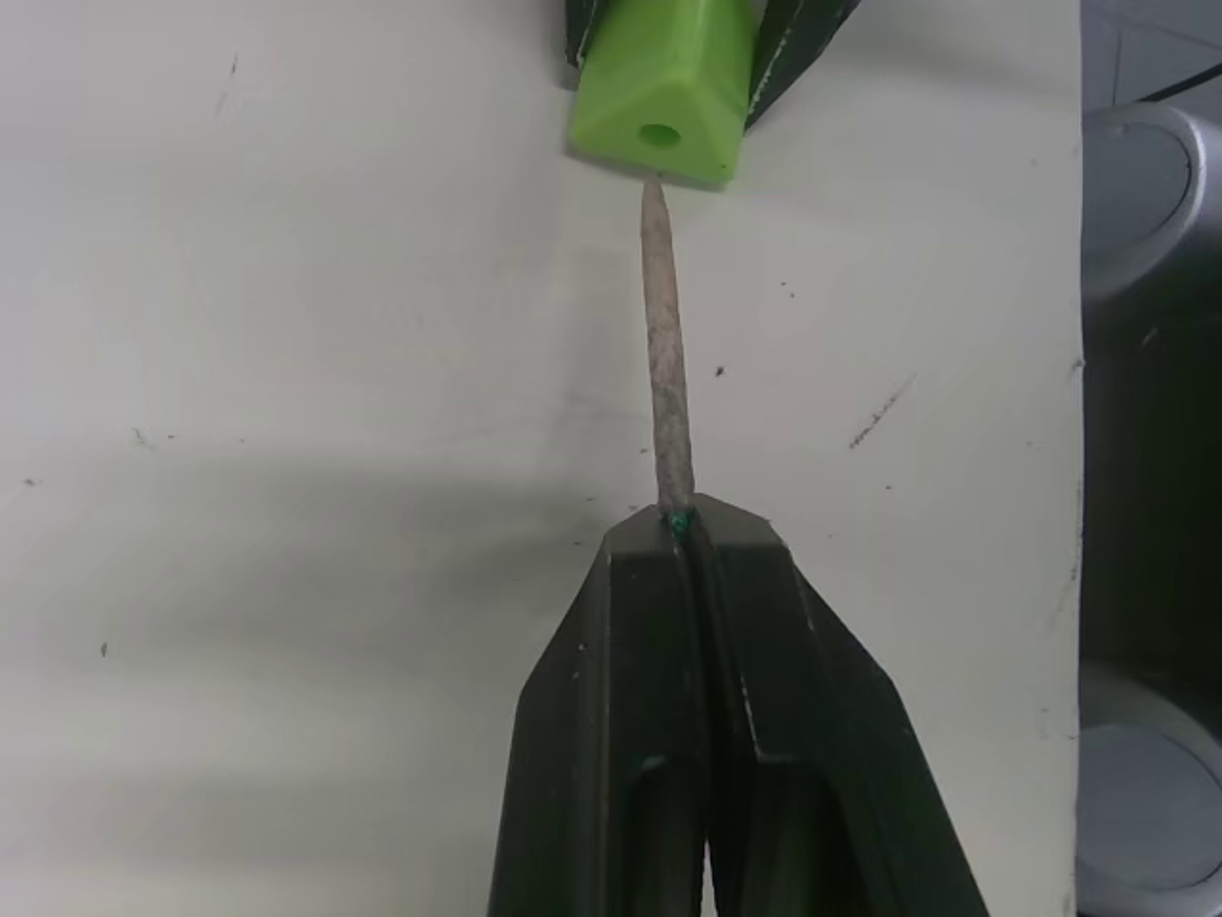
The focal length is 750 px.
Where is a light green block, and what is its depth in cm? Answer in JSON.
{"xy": [663, 85], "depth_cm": 12.2}
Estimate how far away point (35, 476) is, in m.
0.124
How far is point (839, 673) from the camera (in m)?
0.065
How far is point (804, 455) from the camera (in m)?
0.140
